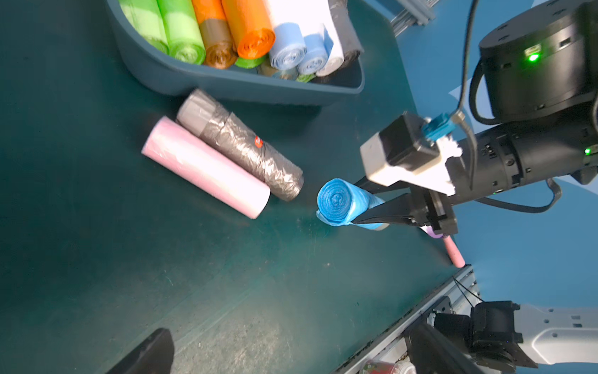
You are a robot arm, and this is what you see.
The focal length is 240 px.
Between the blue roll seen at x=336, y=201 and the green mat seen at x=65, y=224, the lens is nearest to the green mat.
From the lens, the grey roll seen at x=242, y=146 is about 25 cm away.
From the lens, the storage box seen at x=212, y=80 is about 23 cm away.
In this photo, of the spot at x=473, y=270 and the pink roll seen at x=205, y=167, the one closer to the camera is the pink roll seen at x=205, y=167.
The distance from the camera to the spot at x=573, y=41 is 15 cm.
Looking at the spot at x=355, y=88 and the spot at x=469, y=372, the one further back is the spot at x=355, y=88.
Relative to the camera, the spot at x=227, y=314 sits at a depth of 24 cm.
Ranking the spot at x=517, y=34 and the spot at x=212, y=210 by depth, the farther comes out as the spot at x=212, y=210.
